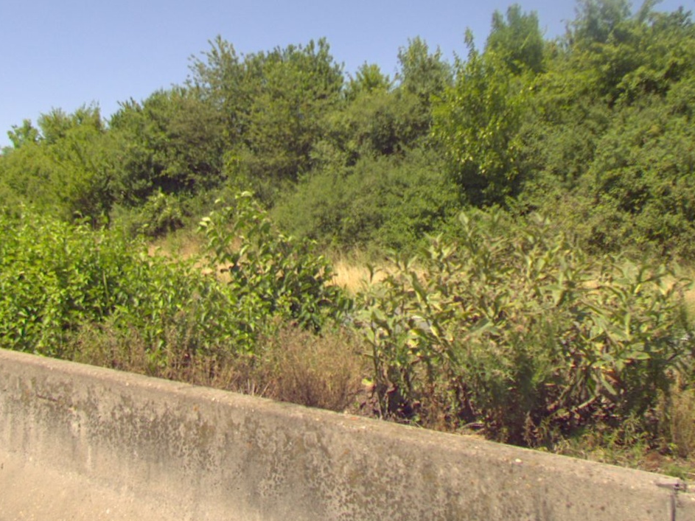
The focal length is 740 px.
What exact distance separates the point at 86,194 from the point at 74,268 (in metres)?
38.9

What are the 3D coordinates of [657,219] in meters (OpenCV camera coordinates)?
(9.10, -1.24, 23.23)

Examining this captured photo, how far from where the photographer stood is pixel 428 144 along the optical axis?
98.7 ft

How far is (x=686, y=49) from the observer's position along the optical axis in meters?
26.4

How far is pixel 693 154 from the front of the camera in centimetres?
2310

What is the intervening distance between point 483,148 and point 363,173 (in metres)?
5.98

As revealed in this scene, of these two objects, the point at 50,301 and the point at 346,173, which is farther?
the point at 346,173

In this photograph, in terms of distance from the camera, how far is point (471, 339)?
14.3m

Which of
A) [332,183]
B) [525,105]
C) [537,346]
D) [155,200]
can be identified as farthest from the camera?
[155,200]

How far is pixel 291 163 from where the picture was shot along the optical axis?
35215 millimetres

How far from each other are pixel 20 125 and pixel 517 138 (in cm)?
4212

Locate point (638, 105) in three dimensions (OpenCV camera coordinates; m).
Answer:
(9.89, -5.20, 26.56)

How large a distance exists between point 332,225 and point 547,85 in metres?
9.78

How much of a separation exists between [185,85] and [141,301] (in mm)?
35737

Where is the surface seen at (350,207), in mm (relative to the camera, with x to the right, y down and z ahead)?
(43, -2058, 29456)

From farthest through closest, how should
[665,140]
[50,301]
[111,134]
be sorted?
[111,134], [665,140], [50,301]

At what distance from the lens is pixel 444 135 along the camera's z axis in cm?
2715

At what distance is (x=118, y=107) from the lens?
52.2m

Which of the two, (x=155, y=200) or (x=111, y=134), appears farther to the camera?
(x=111, y=134)

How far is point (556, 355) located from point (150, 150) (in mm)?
32350

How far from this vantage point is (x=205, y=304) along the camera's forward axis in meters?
4.23

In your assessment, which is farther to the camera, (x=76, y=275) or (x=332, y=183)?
(x=332, y=183)

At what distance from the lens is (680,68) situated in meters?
27.1
